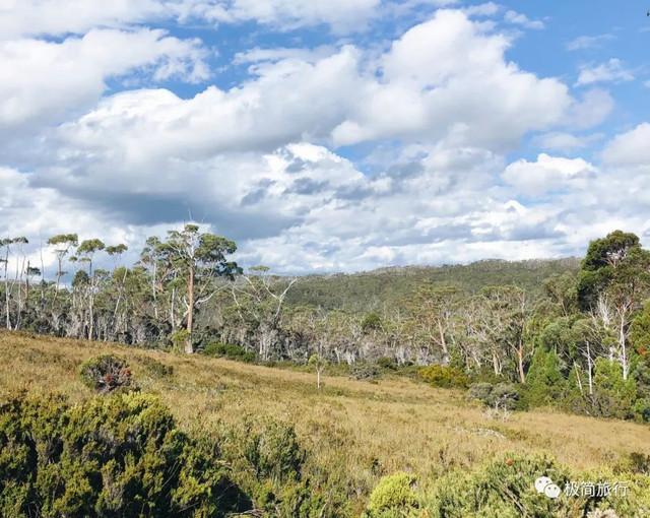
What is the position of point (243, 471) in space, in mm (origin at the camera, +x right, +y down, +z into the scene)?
(-976, 2540, 5703)

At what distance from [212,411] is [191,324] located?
28131mm

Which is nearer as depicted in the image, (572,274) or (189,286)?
(189,286)

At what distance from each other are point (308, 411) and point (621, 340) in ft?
86.8

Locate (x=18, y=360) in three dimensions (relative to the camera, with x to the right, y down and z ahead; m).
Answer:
(-8.91, 2.94, 13.90)

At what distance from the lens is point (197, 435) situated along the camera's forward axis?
20.1 ft

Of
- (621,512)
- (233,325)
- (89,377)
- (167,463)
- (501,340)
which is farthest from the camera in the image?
(233,325)

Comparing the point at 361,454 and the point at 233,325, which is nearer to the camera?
the point at 361,454

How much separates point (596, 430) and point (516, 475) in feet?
64.8

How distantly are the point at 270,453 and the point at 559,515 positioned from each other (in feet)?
11.6

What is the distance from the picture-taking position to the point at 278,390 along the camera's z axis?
20.1 m

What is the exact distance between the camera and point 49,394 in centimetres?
510

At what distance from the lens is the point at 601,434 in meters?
18.7

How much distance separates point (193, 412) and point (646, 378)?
30.1 metres

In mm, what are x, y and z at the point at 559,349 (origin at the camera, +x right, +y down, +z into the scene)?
(19373, 7522, 39531)

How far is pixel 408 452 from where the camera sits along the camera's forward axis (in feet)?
29.7

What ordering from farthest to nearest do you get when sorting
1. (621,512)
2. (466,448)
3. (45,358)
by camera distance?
(45,358), (466,448), (621,512)

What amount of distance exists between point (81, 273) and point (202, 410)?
62366 mm

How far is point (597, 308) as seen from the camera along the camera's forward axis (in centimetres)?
3844

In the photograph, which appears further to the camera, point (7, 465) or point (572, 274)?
point (572, 274)

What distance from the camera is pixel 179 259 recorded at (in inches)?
1700

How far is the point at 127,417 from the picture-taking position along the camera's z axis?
15.3 ft

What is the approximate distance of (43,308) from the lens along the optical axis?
69062 millimetres
